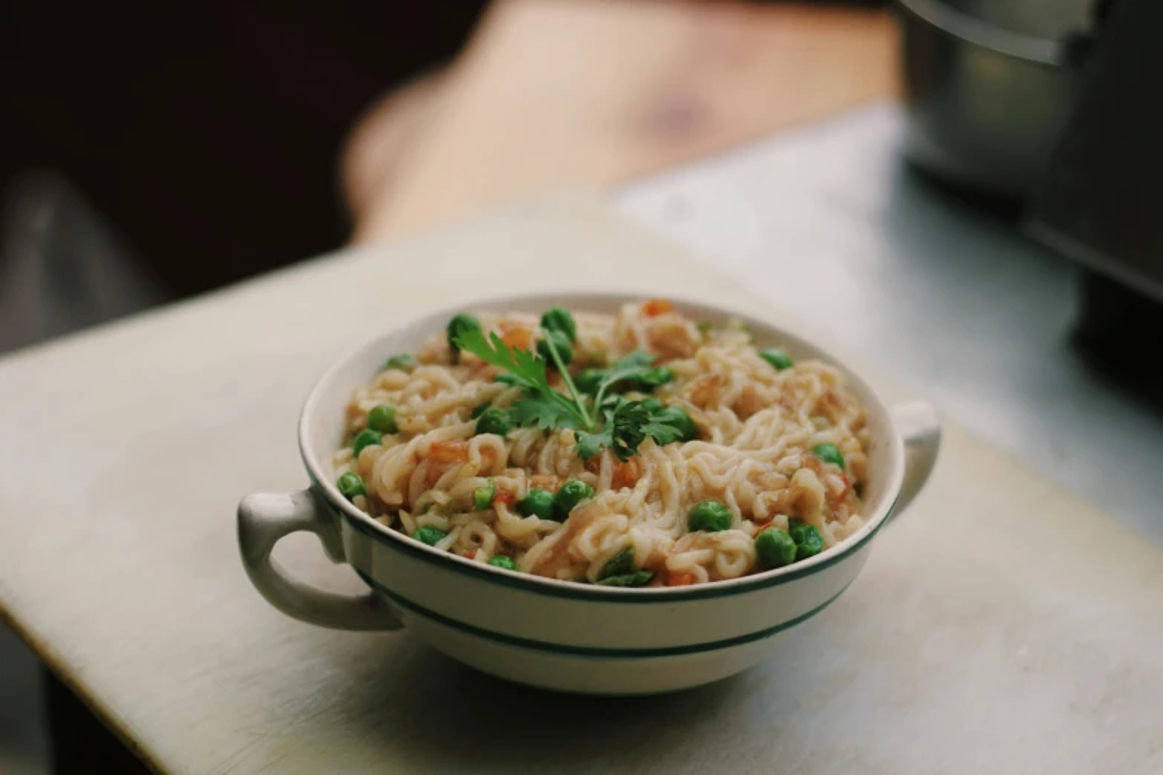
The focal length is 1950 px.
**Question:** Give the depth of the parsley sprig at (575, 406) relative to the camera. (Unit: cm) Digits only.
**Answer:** 44.6

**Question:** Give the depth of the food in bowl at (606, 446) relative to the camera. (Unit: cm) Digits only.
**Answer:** 43.5

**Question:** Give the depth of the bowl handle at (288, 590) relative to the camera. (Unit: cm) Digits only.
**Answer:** 43.0

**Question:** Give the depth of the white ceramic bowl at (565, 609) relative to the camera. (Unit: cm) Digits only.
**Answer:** 39.9

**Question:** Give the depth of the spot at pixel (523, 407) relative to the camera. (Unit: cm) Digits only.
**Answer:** 44.3

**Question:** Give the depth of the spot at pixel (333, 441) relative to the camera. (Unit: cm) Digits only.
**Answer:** 46.1

